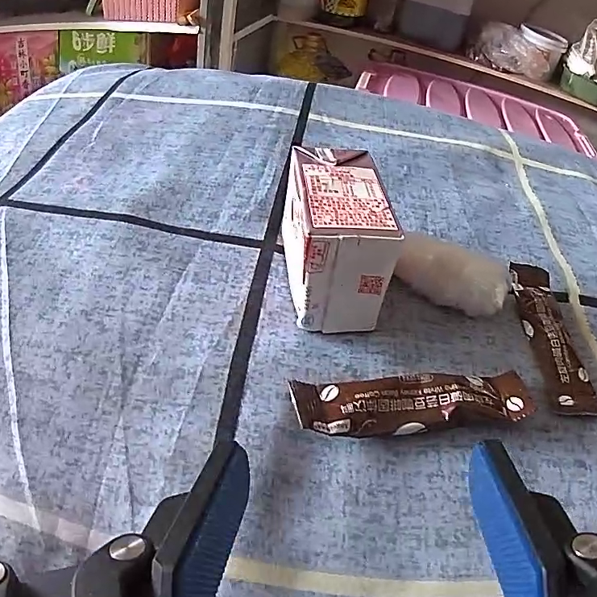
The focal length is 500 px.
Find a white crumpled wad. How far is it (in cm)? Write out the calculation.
Position in the image: (453, 278)
Endpoints: (443, 306), (462, 245)
Size in pixels = sqrt((462 - 443)^2 + (306 - 245)^2) = 64 px
Real size: about 3.0 cm
Depth = focal length * real size / size in pixels = 500 * 3.0 / 64 = 23.4 cm
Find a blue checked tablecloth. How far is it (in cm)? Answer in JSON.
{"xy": [47, 362], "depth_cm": 16.6}
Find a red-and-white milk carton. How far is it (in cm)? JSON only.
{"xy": [341, 242], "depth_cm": 17.8}
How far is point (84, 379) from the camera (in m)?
0.17
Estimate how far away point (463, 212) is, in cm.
29.8
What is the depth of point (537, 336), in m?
0.23
